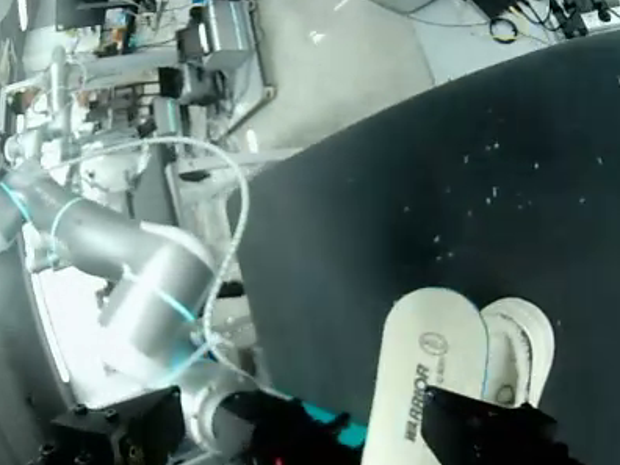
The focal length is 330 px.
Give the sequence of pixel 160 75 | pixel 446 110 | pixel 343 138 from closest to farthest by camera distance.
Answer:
1. pixel 446 110
2. pixel 343 138
3. pixel 160 75

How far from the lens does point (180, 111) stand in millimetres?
2887

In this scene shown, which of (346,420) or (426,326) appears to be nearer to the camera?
(426,326)

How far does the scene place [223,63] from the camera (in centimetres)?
171.1

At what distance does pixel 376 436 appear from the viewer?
0.177 m

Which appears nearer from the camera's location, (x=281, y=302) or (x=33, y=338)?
(x=281, y=302)

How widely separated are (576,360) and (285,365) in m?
0.527

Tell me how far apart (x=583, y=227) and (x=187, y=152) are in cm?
313.7

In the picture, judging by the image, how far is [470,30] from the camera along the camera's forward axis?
0.755 meters

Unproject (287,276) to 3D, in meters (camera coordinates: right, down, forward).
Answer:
(-0.037, 0.071, 0.534)

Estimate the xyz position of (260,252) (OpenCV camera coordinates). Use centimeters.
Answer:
(-8.9, 3.6, 59.4)

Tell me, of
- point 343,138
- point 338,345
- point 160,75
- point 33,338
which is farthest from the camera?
point 33,338

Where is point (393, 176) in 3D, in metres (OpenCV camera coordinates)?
(0.085, -0.058, 0.327)

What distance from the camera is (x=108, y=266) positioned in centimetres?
34.6

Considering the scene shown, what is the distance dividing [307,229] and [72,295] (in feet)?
18.122

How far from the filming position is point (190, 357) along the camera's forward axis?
340 millimetres

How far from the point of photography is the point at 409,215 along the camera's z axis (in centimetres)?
32.0

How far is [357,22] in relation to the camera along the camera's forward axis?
1.181 metres

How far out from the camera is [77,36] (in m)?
2.894

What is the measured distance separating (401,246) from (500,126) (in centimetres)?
16.1

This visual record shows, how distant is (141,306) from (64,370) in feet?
19.021

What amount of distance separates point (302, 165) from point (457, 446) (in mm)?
409

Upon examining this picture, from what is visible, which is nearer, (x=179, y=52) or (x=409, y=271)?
(x=409, y=271)
